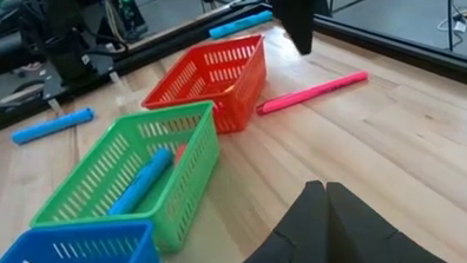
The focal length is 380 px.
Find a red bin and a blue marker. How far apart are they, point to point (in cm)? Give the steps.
Red bin: pixel (216, 74), depth ≈ 53.6 cm
Blue marker: pixel (33, 132), depth ≈ 55.6 cm
Offset in the image plane ≈ 28.5 cm
Depth offset = 55.6 - 53.6 = 2.0 cm
Distance = √(offset in the image plane² + depth offset²) = √(28.5² + 2.0²) = 28.6 cm
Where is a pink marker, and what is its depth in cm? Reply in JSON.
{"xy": [297, 97], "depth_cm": 44.5}
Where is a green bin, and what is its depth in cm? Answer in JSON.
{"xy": [148, 131], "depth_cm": 40.7}
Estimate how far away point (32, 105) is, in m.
0.647
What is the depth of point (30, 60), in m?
0.620
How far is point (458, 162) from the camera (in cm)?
30.7
